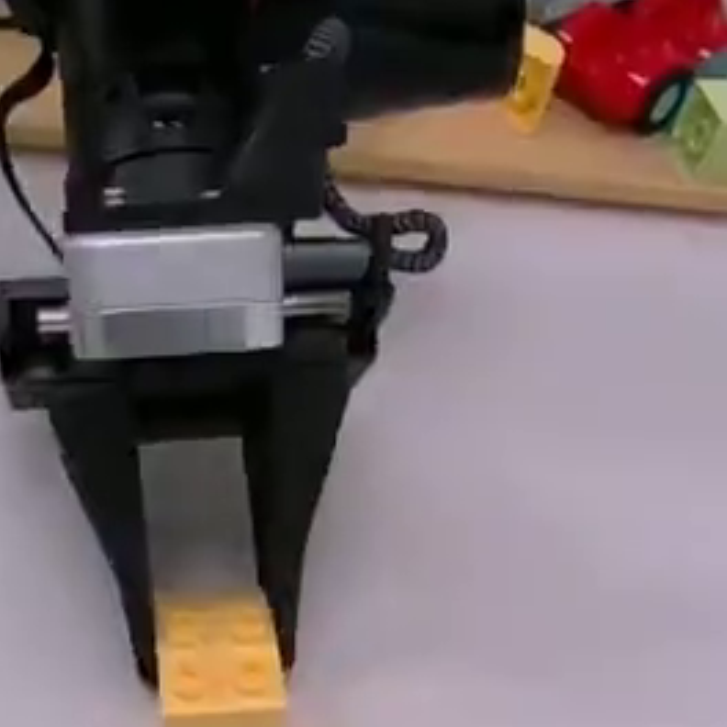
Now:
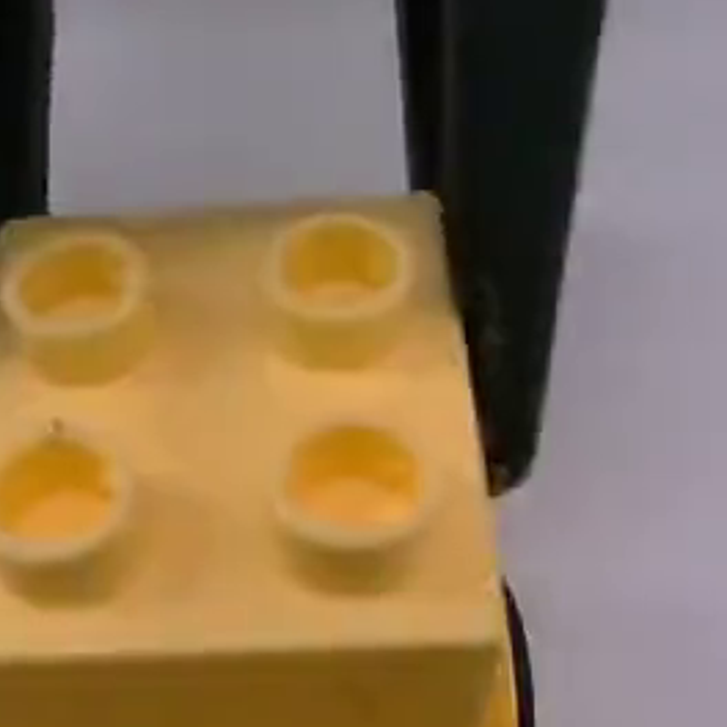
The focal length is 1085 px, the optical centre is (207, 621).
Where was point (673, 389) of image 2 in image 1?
out of view
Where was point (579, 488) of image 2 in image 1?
out of view
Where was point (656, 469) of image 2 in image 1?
out of view
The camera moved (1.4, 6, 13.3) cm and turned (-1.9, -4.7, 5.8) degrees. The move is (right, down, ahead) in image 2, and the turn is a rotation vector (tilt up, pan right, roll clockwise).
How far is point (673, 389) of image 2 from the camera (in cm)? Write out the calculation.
Match in image 1: out of view, so can't triangulate
Depth ≈ 14.7 cm
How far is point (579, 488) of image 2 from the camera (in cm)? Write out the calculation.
Match in image 1: out of view, so can't triangulate
Depth ≈ 13.8 cm
